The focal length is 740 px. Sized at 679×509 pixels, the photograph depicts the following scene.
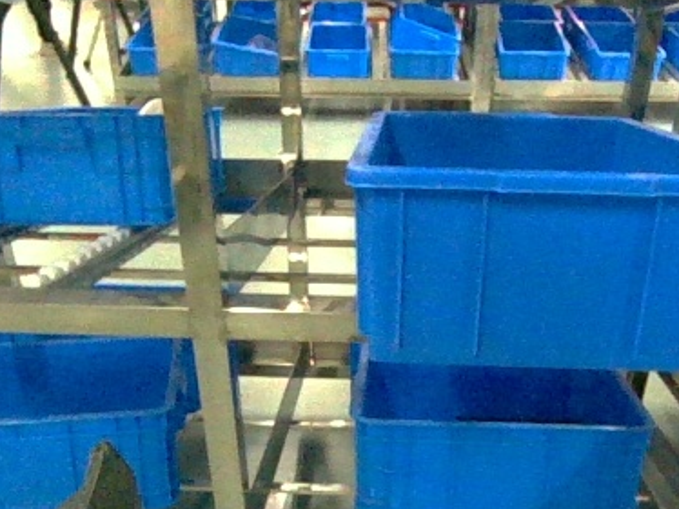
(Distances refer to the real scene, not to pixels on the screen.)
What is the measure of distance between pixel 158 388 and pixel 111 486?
1262mm

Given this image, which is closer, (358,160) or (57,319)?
(358,160)

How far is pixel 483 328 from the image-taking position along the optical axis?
62.6 cm

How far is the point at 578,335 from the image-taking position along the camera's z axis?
0.627 meters

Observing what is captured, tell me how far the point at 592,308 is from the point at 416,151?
1.469ft

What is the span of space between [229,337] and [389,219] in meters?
0.301

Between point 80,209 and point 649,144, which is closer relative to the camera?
point 649,144

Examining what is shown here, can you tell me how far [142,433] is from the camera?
104.0 cm

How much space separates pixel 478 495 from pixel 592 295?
524mm

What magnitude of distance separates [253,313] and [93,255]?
0.334 metres

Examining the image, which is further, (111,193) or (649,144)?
(111,193)

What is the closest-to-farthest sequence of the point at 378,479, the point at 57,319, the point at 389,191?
the point at 389,191 < the point at 57,319 < the point at 378,479

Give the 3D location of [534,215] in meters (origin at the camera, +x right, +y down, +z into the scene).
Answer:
(0.155, -0.031, 0.583)

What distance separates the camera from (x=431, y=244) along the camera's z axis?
60.1 centimetres

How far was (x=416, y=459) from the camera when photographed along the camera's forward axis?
1.014 meters

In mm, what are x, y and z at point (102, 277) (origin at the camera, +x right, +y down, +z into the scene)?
(-318, 33, 1013)

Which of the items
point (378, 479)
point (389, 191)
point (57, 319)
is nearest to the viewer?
point (389, 191)

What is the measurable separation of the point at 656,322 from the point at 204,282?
1.458 feet

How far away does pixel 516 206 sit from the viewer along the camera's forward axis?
0.580 meters

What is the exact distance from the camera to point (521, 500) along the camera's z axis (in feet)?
3.386

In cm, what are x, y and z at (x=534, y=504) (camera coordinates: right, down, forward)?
(28.4, 36.5, 103.3)

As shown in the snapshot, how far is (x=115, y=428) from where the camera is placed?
1030 mm

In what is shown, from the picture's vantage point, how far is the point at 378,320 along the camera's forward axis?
62.7 centimetres
